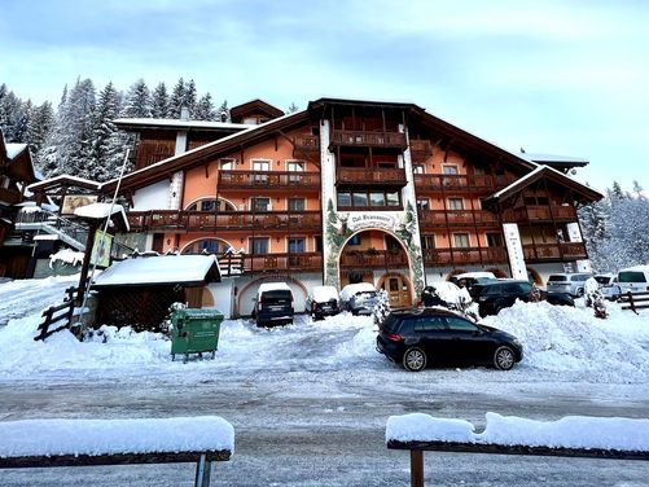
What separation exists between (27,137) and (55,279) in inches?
1342

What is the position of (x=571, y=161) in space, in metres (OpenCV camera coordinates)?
(23.43, -7.80, 29.85)

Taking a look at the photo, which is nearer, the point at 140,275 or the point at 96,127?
the point at 140,275

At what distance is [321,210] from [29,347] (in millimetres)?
17694

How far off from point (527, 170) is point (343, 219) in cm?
1748

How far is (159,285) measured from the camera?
50.4 ft

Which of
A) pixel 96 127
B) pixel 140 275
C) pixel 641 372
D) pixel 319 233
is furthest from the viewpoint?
pixel 96 127

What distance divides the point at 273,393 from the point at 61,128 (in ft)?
172

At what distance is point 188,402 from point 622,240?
177 ft

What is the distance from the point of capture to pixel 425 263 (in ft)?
80.9

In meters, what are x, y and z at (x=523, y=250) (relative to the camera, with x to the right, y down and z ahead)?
(15.77, 0.54, 25.09)

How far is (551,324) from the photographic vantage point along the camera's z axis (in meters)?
11.4

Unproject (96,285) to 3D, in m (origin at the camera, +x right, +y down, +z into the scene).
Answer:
(-9.73, 1.79, 14.51)

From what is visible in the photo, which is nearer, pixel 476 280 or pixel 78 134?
pixel 476 280

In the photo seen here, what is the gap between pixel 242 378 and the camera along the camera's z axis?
8.83m

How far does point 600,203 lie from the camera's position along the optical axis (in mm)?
48274

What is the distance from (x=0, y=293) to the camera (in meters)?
19.5

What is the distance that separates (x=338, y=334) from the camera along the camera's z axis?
47.1ft

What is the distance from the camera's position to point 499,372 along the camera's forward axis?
925 centimetres

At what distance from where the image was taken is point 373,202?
25853 millimetres

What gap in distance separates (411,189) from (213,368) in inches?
814

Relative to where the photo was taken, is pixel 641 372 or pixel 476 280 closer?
pixel 641 372

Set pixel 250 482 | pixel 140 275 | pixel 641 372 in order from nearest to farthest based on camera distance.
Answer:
1. pixel 250 482
2. pixel 641 372
3. pixel 140 275
